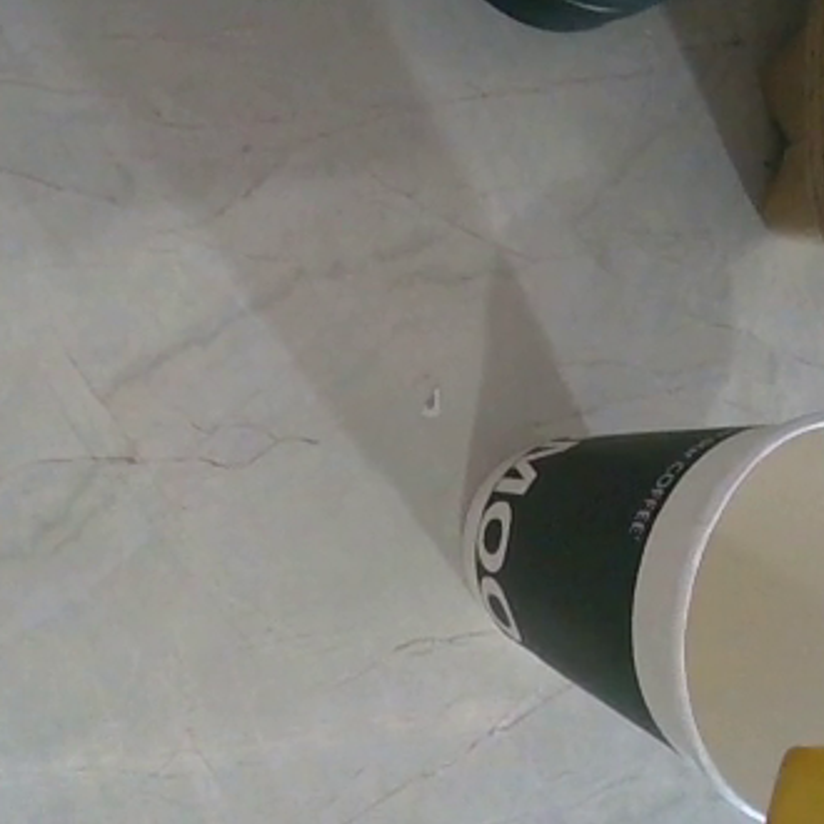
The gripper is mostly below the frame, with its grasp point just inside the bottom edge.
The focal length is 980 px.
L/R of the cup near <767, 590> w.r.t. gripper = right
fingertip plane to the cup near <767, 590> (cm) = 14
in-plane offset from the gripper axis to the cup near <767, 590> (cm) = 12 right, 7 down
